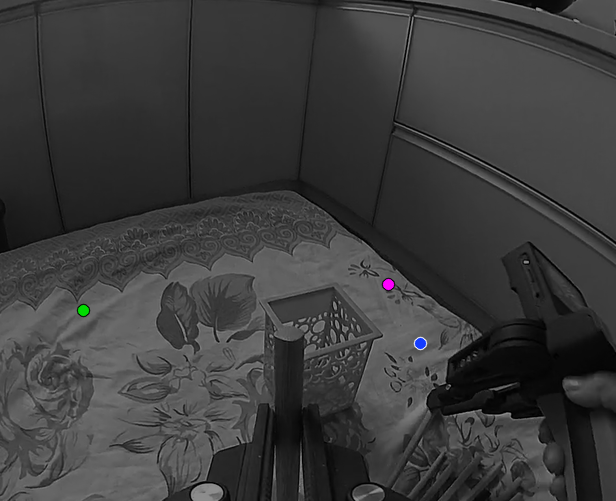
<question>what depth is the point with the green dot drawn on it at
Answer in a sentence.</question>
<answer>The camera depth at the point with the green dot drawn on it is 43.0 cm.</answer>
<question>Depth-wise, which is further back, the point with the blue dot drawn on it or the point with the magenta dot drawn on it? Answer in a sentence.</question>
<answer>When the point with the blue dot drawn on it and the point with the magenta dot drawn on it are compared by camera distance, the farther is the point with the magenta dot drawn on it.</answer>
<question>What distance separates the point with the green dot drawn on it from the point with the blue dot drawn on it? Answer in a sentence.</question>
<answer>The segment joining the point with the green dot drawn on it and the point with the blue dot drawn on it has a length of 41.1 cm.</answer>
